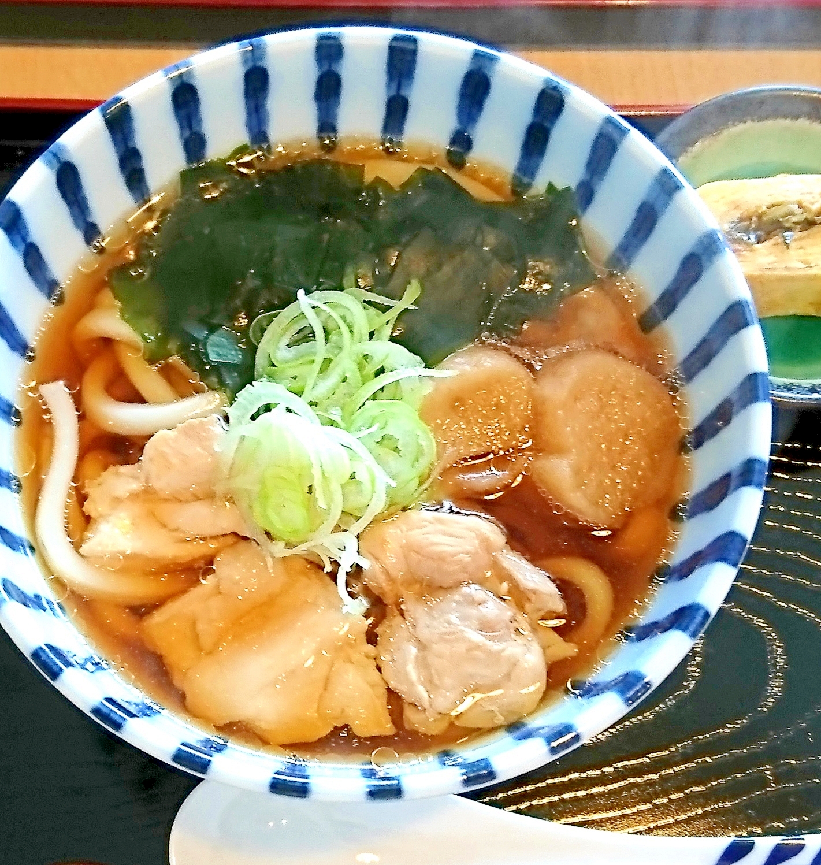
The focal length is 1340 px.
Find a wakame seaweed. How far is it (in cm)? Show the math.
Pixel: (330, 238)
Opposite edges: (112, 270), (583, 245)
Size in the image = sqrt((583 - 112)^2 + (270 - 245)^2) = 472 px
Real size: about 12.5 cm
Depth = focal length * real size / size in the image = 1340 * 12.5 / 472 = 35.5 cm
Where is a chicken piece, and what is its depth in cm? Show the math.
Pixel: (271, 650)
Opposite edges: (170, 602), (389, 716)
Size in the image = sqrt((389 - 170)^2 + (716 - 602)^2) = 247 px
Real size: about 5.8 cm
Depth = focal length * real size / size in the image = 1340 * 5.8 / 247 = 31.5 cm
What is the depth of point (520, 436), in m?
0.345
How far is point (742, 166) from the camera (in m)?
0.397
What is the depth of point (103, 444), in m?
0.336
